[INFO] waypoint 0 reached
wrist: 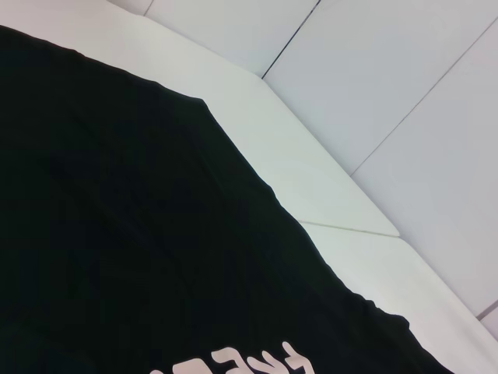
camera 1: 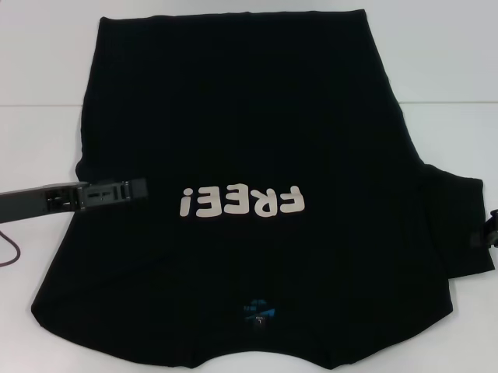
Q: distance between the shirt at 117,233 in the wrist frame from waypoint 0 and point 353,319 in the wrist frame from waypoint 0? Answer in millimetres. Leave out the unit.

294

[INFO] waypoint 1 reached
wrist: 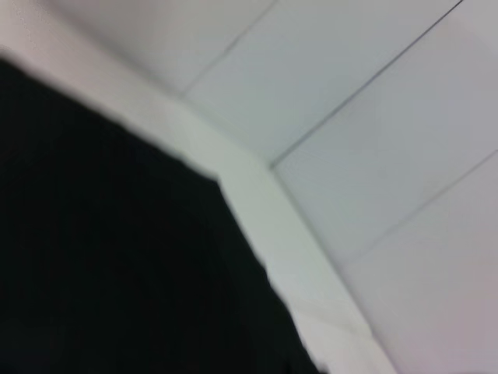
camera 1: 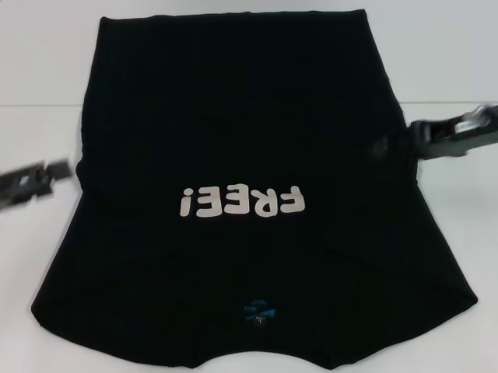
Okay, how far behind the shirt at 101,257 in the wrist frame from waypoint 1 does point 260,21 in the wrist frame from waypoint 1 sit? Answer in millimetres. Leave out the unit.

602

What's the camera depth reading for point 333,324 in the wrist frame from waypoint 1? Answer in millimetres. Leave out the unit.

855

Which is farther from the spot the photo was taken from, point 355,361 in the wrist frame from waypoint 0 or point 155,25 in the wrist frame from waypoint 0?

point 155,25 in the wrist frame from waypoint 0

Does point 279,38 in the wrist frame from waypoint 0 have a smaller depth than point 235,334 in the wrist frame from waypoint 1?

no

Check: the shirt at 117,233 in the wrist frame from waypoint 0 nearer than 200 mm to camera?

no

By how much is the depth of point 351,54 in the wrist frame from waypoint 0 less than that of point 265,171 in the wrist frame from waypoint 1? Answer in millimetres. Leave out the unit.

199

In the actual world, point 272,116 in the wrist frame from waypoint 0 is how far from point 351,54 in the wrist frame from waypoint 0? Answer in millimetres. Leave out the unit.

246

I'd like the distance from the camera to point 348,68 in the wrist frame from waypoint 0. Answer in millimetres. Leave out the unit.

1102

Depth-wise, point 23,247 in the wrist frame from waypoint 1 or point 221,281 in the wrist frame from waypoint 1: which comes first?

point 23,247 in the wrist frame from waypoint 1

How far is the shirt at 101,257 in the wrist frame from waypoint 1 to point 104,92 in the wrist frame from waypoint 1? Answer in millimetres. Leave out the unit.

390

